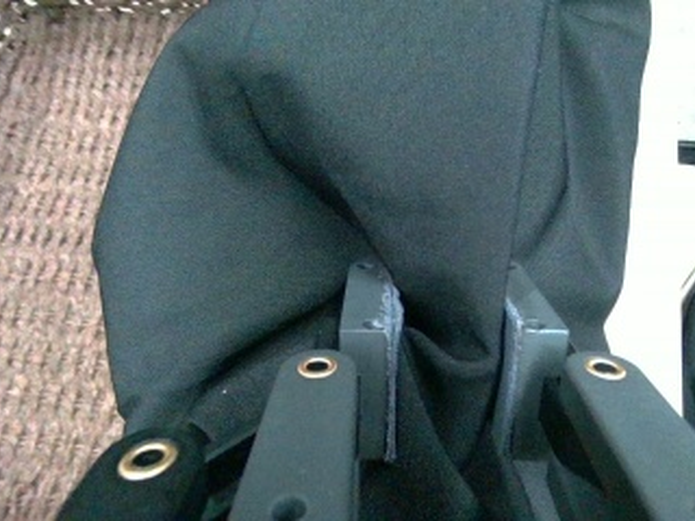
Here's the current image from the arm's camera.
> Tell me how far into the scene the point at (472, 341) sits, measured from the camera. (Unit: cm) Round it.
8 centimetres.
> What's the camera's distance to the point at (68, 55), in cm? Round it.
39 centimetres.
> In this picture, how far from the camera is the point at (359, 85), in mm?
78 millimetres.
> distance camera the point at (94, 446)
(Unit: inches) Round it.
12 inches.
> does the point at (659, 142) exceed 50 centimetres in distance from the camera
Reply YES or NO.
NO.
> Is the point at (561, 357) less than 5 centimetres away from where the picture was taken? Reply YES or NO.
NO.
